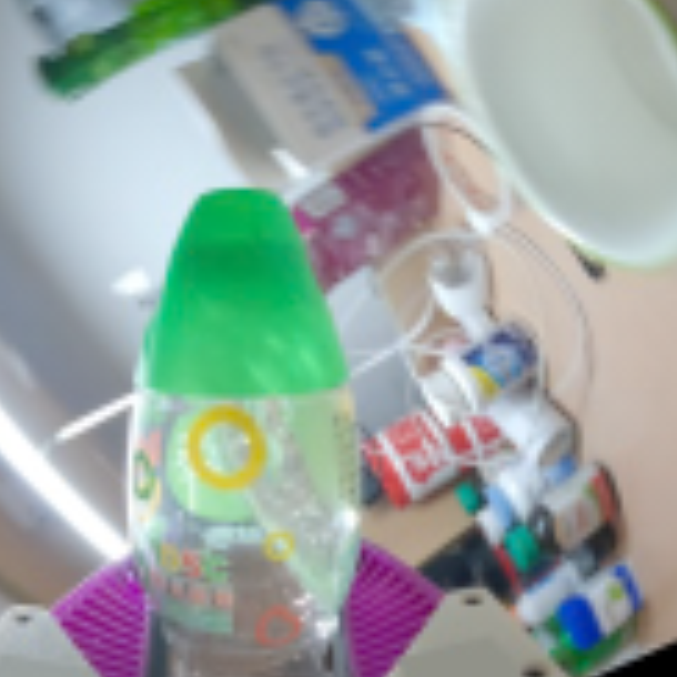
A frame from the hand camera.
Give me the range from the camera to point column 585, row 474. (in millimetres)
385 mm

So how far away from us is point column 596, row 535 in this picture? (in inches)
16 in

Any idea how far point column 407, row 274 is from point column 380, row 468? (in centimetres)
22 cm

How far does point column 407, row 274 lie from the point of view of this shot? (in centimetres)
52 cm

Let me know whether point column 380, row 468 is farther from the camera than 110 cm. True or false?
False

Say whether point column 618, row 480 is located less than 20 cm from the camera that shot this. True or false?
False

